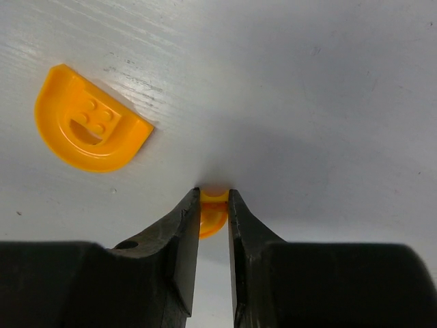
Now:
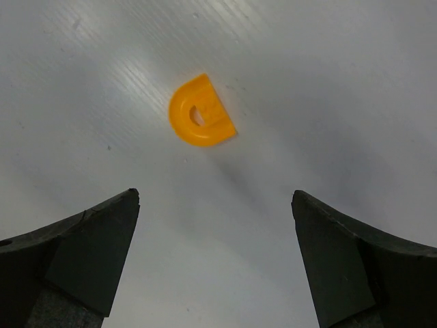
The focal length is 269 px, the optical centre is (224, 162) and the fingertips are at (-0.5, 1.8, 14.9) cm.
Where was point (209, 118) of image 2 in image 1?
[100, 128]
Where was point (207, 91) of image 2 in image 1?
[75, 90]
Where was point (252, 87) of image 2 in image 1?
[137, 53]
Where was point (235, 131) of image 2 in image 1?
[151, 126]
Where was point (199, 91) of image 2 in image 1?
[66, 96]
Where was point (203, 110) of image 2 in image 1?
[85, 120]
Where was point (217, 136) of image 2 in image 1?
[129, 146]
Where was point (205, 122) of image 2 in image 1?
[100, 136]
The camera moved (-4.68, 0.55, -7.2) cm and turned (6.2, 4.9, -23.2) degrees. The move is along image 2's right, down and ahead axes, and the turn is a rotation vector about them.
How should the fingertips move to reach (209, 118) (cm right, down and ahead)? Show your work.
Same point in image 1: (100, 128)
Lens distortion: small
Corrected for the turn = (100, 128) rotated by (-6.2, -4.9, 23.2) degrees = (93, 104)
Disparity in x = 93 − 209 = -116 px
Pixels from centre = 93 − 224 = -131 px
Depth = (focal length × move right − pixels from centre × move ahead) / disparity = (269 × (-4.68) − (-131) × (-7.2)) / (-116) = (-1258.92 − 943.2) / (-116) = -2202.12 / (-116) = 19.0 cm
Right of the camera = (x − centre x) × depth / focal length = (209 − 224) × 19.0 / 269 = -1.1 cm
Down from the camera = (y − centre y) × depth / focal length = (118 − 162) × 19.0 / 269 = -3.1 cm
Offset = (right, down, depth) − fingertips = (-1.1, -3.1, 19.0) − (-0.5, 1.8, 14.9) = (-0.6, -4.9, 4.1) cm
Is that point where the fingertips would close? no
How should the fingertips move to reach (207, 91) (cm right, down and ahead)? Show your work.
Same point in image 1: (75, 90)
Lens distortion: small
Corrected for the turn = (75, 90) rotated by (-6.2, -4.9, 23.2) degrees = (86, 60)
Disparity in x = 86 − 207 = -121 px
Pixels from centre = 86 − 224 = -138 px
Depth = (focal length × move right − pixels from centre × move ahead) / disparity = (269 × (-4.68) − (-138) × (-7.2)) / (-121) = (-1258.92 − 993.6) / (-121) = -2252.52 / (-121) = 18.6 cm
Right of the camera = (x − centre x) × depth / focal length = (207 − 224) × 18.6 / 269 = -1.2 cm
Down from the camera = (y − centre y) × depth / focal length = (91 − 162) × 18.6 / 269 = -4.9 cm
Offset = (right, down, depth) − fingertips = (-1.2, -4.9, 18.6) − (-0.5, 1.8, 14.9) = (-0.7, -6.7, 3.7) cm
Is that point where the fingertips would close? no
